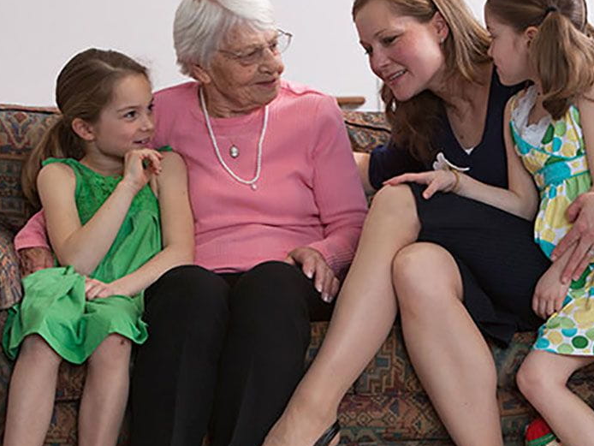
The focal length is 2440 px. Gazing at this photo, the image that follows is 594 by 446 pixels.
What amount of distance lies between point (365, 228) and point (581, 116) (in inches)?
16.7

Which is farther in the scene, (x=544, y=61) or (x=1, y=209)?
(x=1, y=209)

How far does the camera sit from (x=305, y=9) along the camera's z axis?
8482 millimetres

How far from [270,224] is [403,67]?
43cm

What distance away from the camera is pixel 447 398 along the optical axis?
3998 millimetres

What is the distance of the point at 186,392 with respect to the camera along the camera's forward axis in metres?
3.90

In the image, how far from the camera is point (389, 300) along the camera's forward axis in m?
4.03

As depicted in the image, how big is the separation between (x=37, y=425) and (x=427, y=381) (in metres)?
0.64

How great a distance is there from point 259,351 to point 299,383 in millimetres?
105

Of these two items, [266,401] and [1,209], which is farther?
[1,209]

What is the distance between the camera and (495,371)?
4.06 m

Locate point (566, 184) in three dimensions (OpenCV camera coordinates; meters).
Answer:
(0.45, -0.06, 4.10)

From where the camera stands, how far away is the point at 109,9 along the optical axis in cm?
845

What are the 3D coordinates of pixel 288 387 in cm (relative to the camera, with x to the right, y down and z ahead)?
(-1, 27, 398)

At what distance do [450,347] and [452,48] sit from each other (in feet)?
2.16

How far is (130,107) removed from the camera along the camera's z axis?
4514 millimetres

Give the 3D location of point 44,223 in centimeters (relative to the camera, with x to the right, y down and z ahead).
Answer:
(-46, 0, 450)

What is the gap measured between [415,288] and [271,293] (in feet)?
0.80

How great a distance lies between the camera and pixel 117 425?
13.1 ft

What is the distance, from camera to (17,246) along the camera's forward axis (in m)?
4.41
